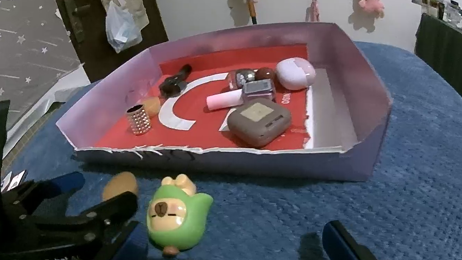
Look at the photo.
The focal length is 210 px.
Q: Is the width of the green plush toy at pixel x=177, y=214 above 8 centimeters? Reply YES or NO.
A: NO
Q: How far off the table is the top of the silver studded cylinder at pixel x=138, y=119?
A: ~3.2 centimeters
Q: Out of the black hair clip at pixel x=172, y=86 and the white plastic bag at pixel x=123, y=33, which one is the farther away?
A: the white plastic bag
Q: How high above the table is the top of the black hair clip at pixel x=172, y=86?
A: ~2.0 centimeters
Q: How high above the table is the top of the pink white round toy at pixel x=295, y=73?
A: ~3.0 centimeters
